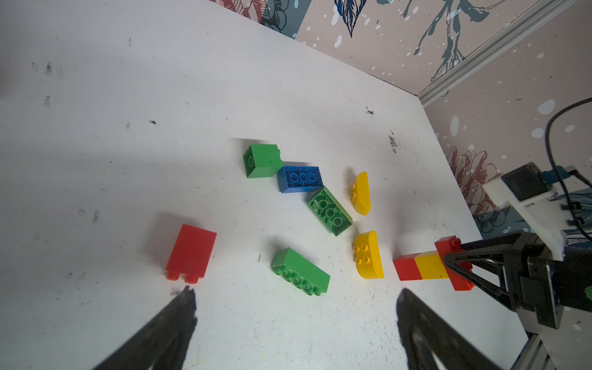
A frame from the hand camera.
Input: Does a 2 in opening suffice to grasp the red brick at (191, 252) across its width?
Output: yes
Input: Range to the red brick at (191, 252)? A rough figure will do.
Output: around 18 cm
